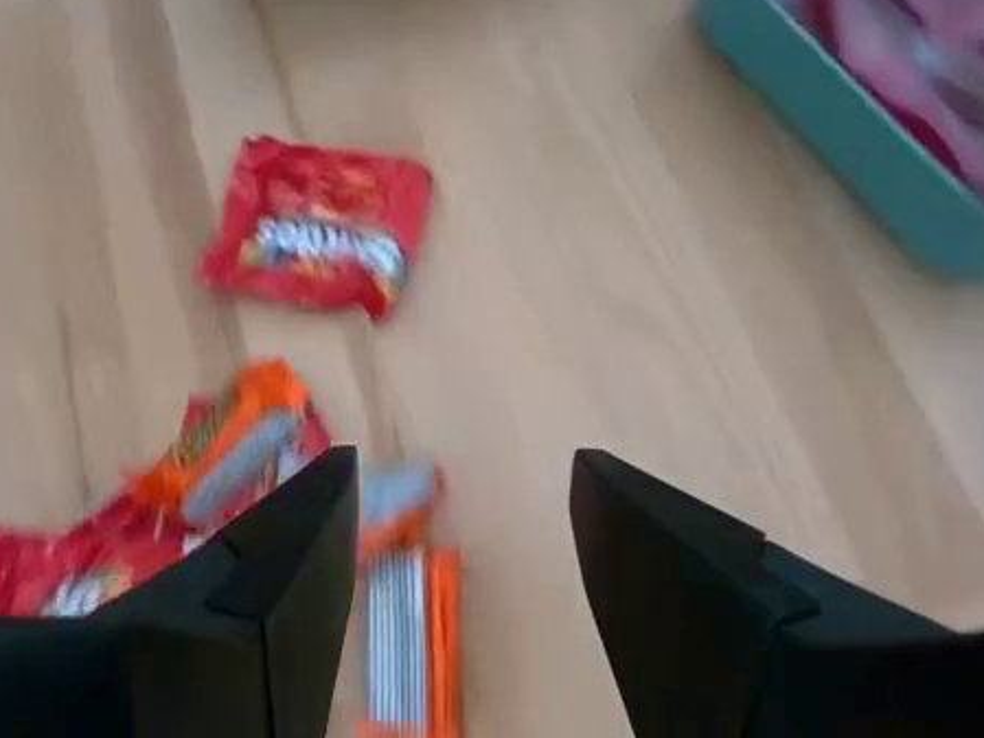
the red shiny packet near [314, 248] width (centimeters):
8.1
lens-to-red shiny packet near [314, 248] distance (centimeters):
27.9
